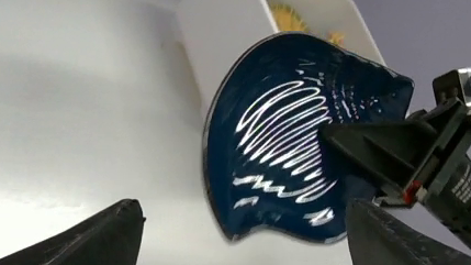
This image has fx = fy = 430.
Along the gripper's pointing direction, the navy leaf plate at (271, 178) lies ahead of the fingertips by 9.9 centimeters.
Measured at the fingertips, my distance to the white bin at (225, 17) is 43.1 centimeters.
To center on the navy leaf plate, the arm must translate right.
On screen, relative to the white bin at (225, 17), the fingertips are lower.
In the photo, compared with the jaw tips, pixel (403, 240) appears lower.
